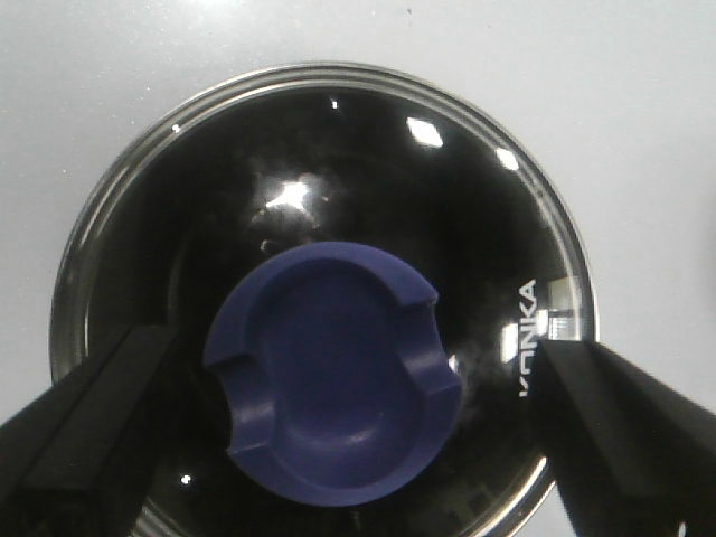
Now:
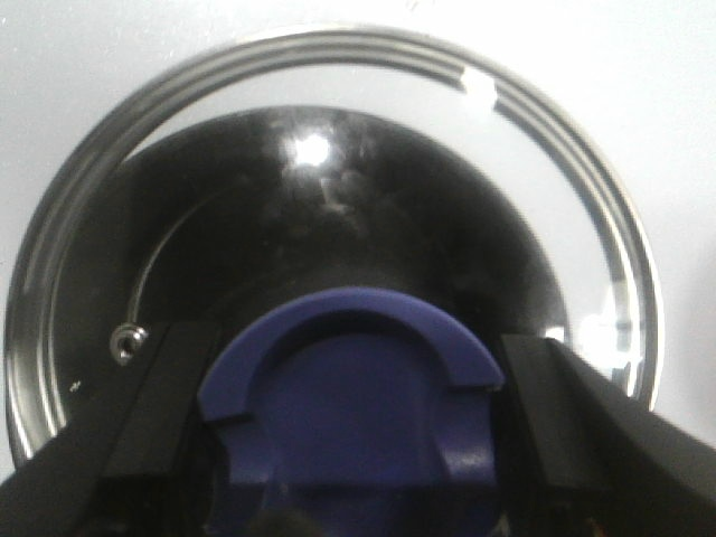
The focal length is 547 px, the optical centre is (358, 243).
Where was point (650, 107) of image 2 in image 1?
[644, 44]
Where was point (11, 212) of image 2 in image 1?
[53, 221]
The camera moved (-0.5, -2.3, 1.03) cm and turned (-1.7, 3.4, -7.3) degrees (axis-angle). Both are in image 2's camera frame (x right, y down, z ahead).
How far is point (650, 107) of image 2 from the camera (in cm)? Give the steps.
Same point in image 1: (644, 44)
Lens distortion: small
With the camera's turn undone = (644, 44) rotated by (1.7, -3.4, 7.3) degrees = (630, 67)
Shift in y = 67 - 107 = -40 px
Pixels from centre = 67 - 243 = -176 px
Depth = (focal length × move down - pixels from centre × move ahead) / shift = (547 × (-2.3) - (-176) × 1.03) / (-40) = (-1258.1 - (-181.28)) / (-40) = -1076.82 / (-40) = 26.9 cm
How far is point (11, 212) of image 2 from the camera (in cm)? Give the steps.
Same point in image 1: (53, 221)
Lens distortion: small
With the camera's turn undone = (53, 221) rotated by (1.7, -3.4, 7.3) degrees = (15, 161)
Shift in y = 161 - 212 = -51 px
Pixels from centre = 161 - 243 = -82 px
Depth = (focal length × move down - pixels from centre × move ahead) / shift = (547 × (-2.3) - (-82) × 1.03) / (-51) = (-1258.1 - (-84.46)) / (-51) = -1173.64 / (-51) = 23.0 cm
